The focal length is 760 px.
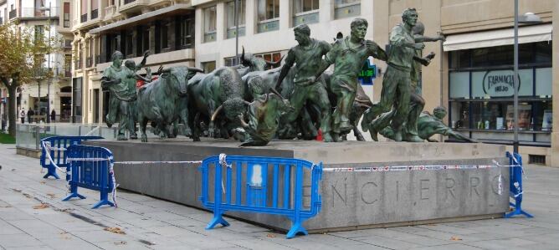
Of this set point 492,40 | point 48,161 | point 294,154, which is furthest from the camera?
point 492,40

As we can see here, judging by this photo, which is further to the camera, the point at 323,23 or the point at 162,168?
the point at 323,23

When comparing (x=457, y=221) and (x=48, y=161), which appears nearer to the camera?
(x=457, y=221)

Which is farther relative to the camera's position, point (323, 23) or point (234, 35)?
point (234, 35)

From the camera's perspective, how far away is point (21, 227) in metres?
10.5

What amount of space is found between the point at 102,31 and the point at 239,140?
158 feet

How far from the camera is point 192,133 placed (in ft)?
53.0

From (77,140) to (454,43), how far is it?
14294 mm

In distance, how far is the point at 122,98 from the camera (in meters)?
17.5

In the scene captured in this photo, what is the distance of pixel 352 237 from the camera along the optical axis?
32.6 ft

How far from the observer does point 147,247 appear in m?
9.03

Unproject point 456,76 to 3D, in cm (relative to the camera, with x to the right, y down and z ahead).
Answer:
(680, -187, 2923)

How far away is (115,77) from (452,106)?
53.0ft

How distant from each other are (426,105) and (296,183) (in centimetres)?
2129

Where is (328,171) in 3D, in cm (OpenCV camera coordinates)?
(65, 62, 1008)

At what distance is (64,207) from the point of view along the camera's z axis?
42.6ft

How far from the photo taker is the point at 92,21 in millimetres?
63375

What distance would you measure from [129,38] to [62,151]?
3554cm

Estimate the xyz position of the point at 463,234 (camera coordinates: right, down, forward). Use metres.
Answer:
(2.48, 1.48, 10.27)

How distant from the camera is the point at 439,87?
29.2 metres

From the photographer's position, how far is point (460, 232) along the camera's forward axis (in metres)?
10.5

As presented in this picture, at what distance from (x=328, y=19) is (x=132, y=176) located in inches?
807

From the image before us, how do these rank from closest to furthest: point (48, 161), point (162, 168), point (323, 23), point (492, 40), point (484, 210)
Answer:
point (484, 210)
point (162, 168)
point (48, 161)
point (492, 40)
point (323, 23)
